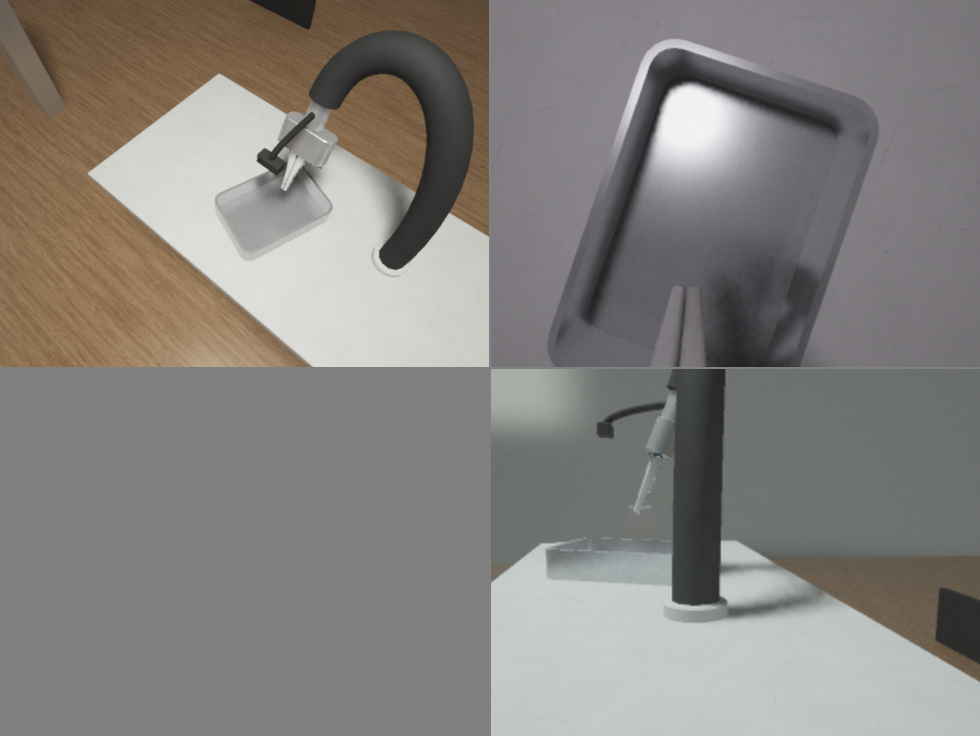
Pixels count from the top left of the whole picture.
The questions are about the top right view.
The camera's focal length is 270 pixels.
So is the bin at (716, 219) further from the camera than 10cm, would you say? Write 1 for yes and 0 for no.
1
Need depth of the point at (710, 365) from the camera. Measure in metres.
0.255
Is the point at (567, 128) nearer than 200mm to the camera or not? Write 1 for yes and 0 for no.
0
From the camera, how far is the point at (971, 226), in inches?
10.8
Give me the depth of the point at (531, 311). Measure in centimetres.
24.6
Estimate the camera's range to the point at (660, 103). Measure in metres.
0.250
